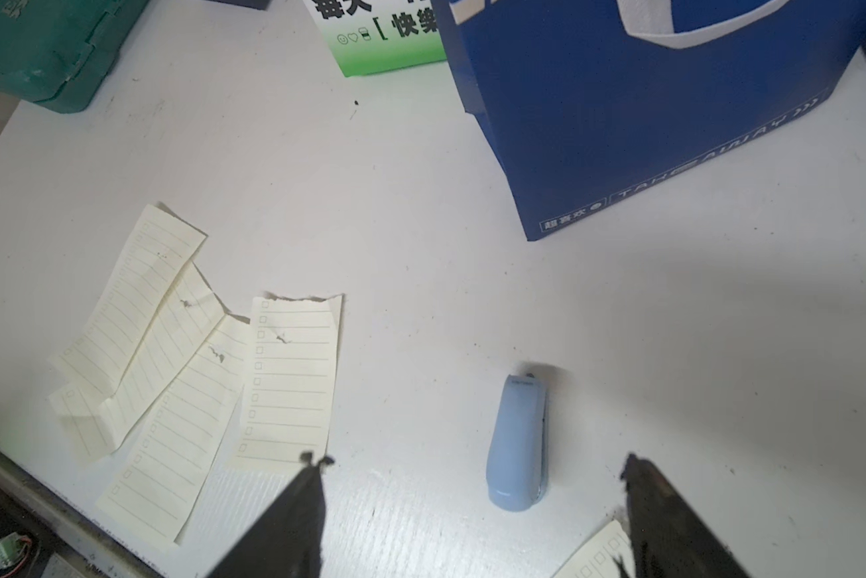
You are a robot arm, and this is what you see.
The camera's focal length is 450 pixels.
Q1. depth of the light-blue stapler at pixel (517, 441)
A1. I'd estimate 22.7 centimeters.

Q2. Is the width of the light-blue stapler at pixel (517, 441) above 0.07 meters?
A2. no

